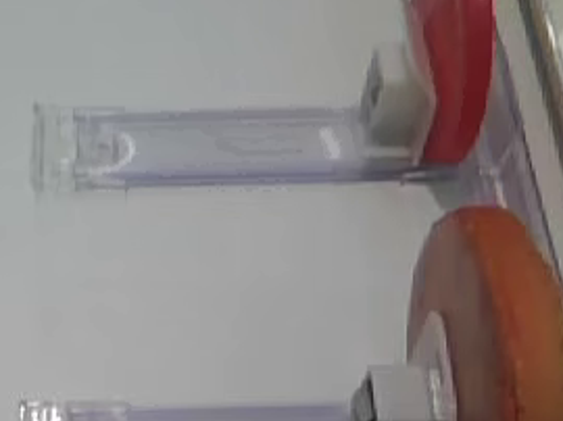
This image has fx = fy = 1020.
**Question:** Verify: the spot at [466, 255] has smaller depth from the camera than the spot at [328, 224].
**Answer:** yes

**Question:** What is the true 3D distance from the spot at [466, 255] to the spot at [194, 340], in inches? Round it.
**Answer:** 4

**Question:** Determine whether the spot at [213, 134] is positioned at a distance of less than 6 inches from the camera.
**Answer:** no

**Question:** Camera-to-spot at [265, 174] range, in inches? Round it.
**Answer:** 16

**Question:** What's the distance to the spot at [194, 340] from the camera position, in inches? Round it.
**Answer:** 14

